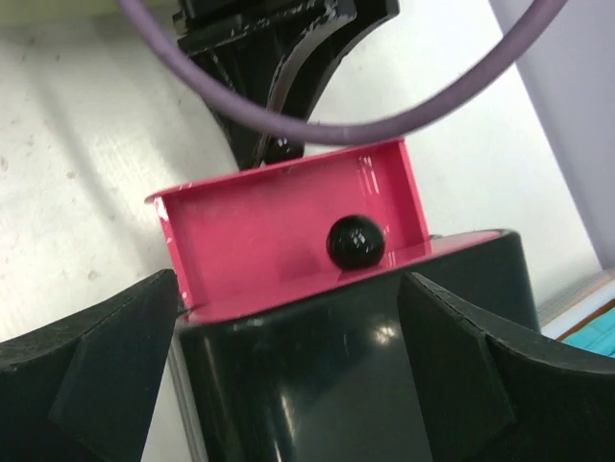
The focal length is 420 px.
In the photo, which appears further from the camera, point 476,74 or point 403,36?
point 403,36

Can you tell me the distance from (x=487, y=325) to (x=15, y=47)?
1.226 ft

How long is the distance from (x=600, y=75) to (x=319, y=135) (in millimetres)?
476

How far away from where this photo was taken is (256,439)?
0.167 m

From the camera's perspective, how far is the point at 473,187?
46.7 centimetres

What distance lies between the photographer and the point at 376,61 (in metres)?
0.434

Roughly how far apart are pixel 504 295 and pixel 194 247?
18.2cm

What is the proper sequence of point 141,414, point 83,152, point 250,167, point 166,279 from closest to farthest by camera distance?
1. point 141,414
2. point 166,279
3. point 250,167
4. point 83,152

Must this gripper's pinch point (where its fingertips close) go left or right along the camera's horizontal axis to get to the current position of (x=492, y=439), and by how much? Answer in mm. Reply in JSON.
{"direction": "right", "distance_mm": 43}

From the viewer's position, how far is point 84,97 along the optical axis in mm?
322

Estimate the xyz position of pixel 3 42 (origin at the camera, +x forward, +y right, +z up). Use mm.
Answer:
(304, -230, 142)

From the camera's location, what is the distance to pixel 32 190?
302 mm

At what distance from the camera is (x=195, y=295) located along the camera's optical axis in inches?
10.31

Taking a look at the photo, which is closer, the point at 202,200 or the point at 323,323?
the point at 323,323

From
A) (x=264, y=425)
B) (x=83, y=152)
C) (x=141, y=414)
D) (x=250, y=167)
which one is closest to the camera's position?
(x=141, y=414)

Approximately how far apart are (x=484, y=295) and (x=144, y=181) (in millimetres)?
263

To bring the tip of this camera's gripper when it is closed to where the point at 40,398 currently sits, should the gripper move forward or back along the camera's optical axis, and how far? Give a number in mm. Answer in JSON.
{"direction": "back", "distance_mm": 82}

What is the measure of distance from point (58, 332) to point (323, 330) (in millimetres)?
113

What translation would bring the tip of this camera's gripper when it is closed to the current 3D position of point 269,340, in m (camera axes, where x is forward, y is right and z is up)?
(0.023, -0.008, -0.027)

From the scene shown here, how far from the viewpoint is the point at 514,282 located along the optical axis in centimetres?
21.5

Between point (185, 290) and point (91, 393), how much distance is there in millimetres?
166

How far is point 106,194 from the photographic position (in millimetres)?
321

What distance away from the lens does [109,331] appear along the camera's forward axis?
0.304 ft

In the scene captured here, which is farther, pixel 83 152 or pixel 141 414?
pixel 83 152

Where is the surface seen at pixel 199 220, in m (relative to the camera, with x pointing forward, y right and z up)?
(0.270, -0.070, 0.007)

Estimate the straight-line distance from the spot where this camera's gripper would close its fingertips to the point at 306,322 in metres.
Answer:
0.037

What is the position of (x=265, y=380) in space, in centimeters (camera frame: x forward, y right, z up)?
(17.0, -1.7, -6.1)
